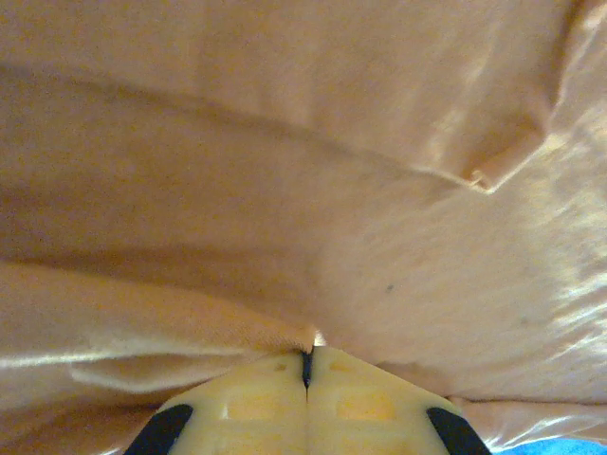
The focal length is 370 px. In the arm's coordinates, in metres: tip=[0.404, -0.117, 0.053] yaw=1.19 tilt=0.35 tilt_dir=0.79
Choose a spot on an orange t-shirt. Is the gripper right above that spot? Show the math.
Orange t-shirt: pixel (285, 190)
Going straight down, the gripper lands at: (271, 248)
Error right in the picture ≈ 0.005 m
Error up in the picture ≈ 0.022 m
Picture right, in the arm's axes = (cos(yaw), sin(yaw)) = (cos(1.19), sin(1.19)) = (0.372, 0.928)
Picture up, in the arm's axes = (-sin(yaw), cos(yaw)) = (-0.928, 0.372)
Move = error right × picture right + error up × picture up = 0.005 × (0.372, 0.928) + 0.022 × (-0.928, 0.372) = (-0.019, 0.013) m
Goal = tip + move = (0.404, -0.117) + (-0.019, 0.013) = (0.385, -0.104) m
Length of the move = √((-0.019)² + 0.013²) = 0.023 m
Lined up (within 0.02 m)? 0.023 ≥ 0.02, so no
